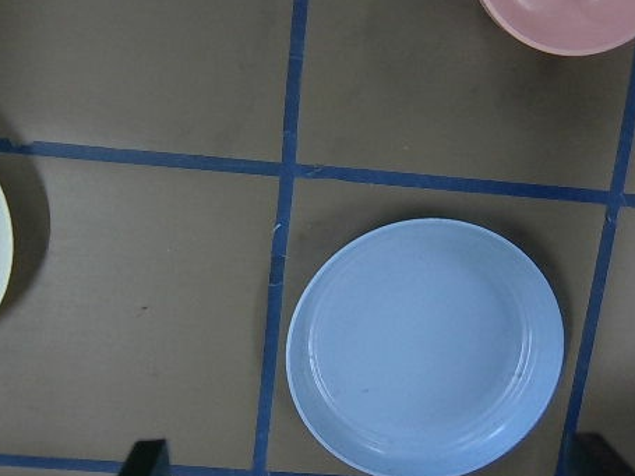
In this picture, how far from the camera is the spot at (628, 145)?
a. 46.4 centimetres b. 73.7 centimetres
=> a.
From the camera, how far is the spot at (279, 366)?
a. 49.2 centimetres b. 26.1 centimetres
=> a.
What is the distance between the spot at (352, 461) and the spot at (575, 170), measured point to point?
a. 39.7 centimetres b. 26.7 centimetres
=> b.
